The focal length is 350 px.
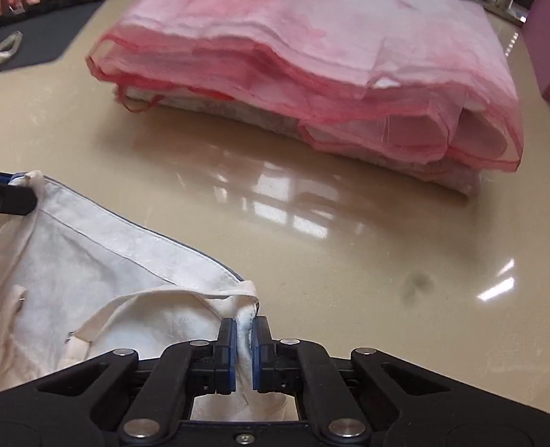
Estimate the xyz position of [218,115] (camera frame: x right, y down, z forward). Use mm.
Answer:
(-38, -75, 231)

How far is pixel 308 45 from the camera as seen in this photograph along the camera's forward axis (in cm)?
18.4

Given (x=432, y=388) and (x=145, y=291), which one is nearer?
(x=432, y=388)

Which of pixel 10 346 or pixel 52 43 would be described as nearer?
pixel 10 346

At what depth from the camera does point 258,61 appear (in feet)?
0.59

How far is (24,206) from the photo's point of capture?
184 millimetres

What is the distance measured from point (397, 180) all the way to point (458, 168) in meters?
0.04

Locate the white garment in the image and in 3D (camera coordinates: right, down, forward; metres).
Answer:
(98, 272), at (-0.101, 0.028, 0.181)

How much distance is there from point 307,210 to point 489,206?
5.00 inches

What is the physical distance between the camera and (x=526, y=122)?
238 millimetres

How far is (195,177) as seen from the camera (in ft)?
0.69

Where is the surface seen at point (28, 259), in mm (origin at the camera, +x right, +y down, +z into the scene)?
(-158, 22, 185)

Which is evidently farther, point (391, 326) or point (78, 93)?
point (78, 93)

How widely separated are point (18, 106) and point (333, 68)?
11.07 inches

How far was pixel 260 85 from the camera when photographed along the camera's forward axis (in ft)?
0.59

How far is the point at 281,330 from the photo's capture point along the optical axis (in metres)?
0.17

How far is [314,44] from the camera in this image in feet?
0.61

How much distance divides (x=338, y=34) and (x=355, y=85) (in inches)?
1.83
